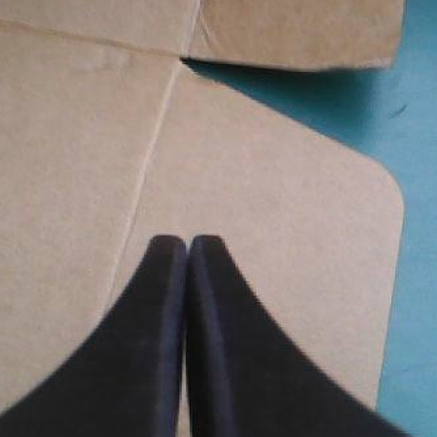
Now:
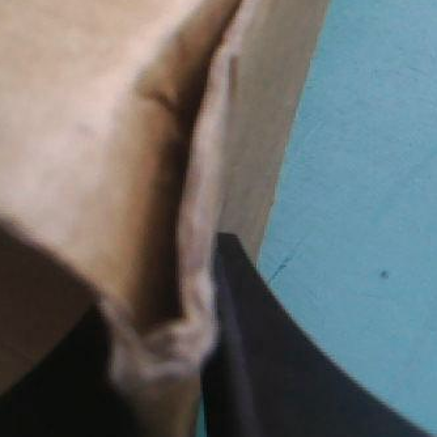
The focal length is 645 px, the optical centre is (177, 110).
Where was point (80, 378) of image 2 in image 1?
on the gripper
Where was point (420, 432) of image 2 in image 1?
on the gripper
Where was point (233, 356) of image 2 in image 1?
on the gripper
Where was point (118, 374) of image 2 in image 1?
on the gripper
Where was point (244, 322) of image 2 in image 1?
on the gripper
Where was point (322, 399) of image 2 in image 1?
on the gripper
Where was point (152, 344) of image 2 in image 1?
on the gripper
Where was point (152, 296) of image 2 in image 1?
on the gripper
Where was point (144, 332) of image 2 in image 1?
on the gripper
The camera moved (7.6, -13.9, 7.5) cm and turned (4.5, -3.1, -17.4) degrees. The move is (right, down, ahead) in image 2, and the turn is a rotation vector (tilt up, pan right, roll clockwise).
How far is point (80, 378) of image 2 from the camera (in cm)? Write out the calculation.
Match in image 1: it moves with the camera, so can't triangulate
Depth by eye ≈ 7.3 cm
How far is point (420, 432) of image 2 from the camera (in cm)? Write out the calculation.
Match in image 1: it moves with the camera, so can't triangulate
Depth by eye ≈ 6.5 cm
